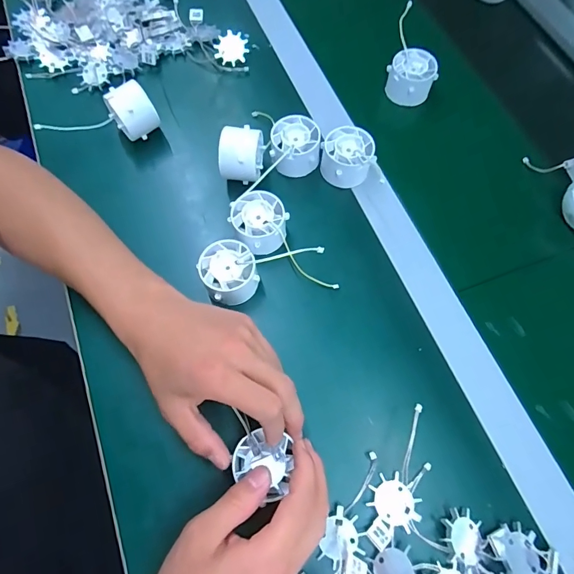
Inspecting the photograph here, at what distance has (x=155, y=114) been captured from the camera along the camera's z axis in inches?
16.41

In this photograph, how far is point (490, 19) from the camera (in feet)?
1.840

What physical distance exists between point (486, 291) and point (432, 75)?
252mm

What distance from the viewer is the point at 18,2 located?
48.6cm

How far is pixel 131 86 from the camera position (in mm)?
401

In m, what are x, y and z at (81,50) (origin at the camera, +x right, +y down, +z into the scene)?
(-0.241, -0.278, 0.471)

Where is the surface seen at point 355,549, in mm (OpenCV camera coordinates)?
(50, 190, 291)

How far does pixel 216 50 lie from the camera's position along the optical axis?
0.476m

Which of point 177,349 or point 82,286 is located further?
point 82,286

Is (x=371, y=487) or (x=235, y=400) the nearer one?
(x=235, y=400)

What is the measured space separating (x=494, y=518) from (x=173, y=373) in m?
0.264

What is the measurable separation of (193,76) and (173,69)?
0.101 ft

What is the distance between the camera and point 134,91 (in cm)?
40.0

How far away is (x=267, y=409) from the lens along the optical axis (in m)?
0.263

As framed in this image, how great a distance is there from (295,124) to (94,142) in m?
0.227

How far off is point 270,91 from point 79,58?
0.226 meters

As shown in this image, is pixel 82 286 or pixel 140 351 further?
pixel 82 286

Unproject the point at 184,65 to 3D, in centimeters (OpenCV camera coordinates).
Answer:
(-12.5, -26.8, 48.5)

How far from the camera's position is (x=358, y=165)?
38.9cm

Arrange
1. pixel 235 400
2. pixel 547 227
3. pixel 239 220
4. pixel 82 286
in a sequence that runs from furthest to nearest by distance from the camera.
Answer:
pixel 547 227 > pixel 239 220 > pixel 82 286 > pixel 235 400

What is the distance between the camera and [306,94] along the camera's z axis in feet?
2.143

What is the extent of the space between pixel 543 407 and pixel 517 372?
34mm

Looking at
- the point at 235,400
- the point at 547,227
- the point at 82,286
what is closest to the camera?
the point at 235,400
